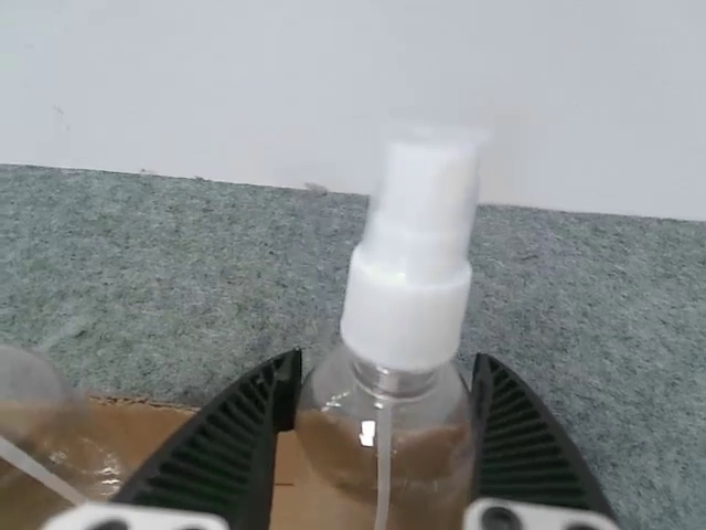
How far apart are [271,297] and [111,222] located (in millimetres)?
128

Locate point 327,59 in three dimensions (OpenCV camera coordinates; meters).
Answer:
(-0.021, -0.123, 0.297)

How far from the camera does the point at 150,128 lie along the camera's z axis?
0.34 m

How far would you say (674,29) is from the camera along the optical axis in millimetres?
271

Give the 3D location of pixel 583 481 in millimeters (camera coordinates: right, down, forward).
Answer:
(36, 35, 82)

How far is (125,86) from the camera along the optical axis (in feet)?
1.05

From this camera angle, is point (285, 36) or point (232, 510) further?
point (285, 36)

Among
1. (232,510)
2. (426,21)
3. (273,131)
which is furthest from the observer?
(273,131)

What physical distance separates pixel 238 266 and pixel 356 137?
0.12 metres

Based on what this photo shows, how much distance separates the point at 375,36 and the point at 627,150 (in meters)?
0.18

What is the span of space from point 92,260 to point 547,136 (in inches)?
11.86

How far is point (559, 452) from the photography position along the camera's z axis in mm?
89

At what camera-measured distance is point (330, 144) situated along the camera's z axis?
33.9 centimetres

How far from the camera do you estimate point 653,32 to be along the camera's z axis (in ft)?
0.90

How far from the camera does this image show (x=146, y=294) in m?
0.30

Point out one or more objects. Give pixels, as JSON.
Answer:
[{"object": "capped bottle", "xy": [381, 442]}]

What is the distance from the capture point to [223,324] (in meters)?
0.28

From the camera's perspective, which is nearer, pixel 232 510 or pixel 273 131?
pixel 232 510
